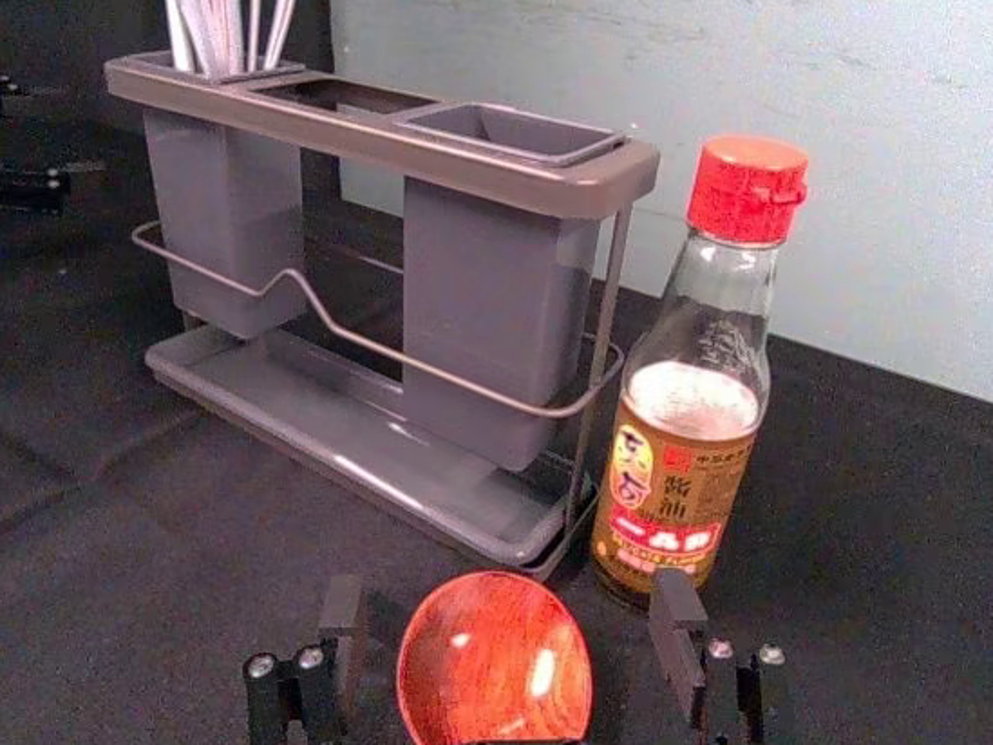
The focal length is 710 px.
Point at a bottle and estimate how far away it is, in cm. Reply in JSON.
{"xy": [697, 380], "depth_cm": 22.1}
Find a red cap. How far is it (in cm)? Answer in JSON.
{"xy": [747, 181], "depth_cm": 19.1}
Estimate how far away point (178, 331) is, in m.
0.42
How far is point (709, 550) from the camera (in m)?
0.25
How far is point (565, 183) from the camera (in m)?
0.20
